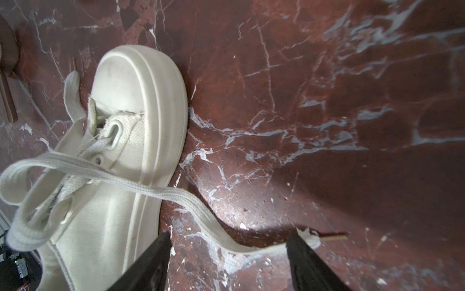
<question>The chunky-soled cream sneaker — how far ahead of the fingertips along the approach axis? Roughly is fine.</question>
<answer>Measured along the approach axis, the fingertips are short of the chunky-soled cream sneaker by 0.03 metres.</answer>
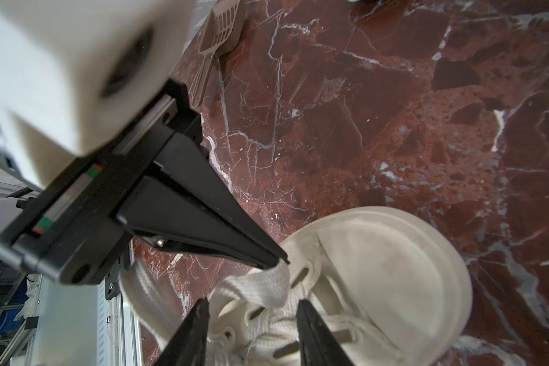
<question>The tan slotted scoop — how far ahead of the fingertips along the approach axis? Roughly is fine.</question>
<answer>Measured along the approach axis, the fingertips are short of the tan slotted scoop by 0.40 metres.</answer>
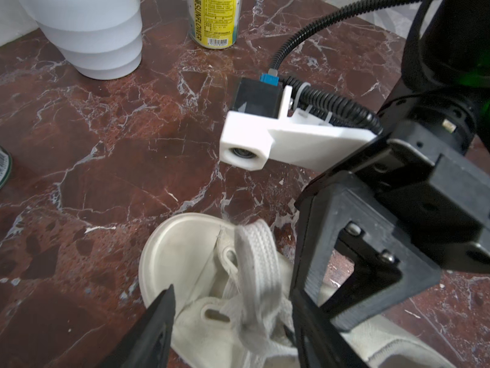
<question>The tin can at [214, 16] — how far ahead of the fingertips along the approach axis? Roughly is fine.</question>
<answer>Measured along the approach axis, the fingertips are short of the tin can at [214, 16] by 0.31 metres.</answer>
